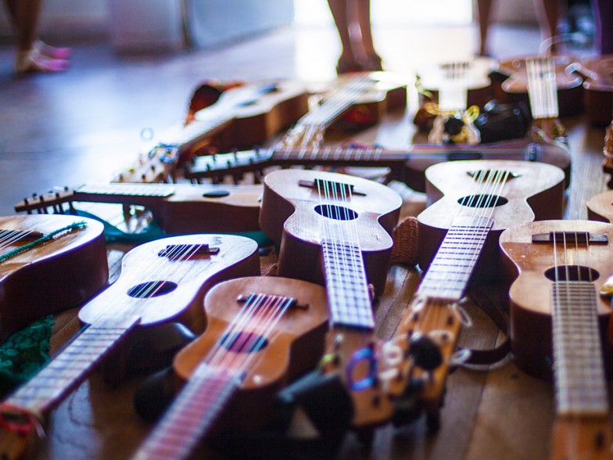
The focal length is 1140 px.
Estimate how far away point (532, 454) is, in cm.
143.8
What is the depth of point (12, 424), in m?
1.37
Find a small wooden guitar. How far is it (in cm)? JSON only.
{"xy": [378, 156], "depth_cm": 225.1}
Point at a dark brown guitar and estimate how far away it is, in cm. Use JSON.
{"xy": [165, 203], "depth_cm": 204.5}
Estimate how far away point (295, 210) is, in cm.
182.7
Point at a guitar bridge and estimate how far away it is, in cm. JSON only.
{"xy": [571, 238], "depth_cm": 169.1}
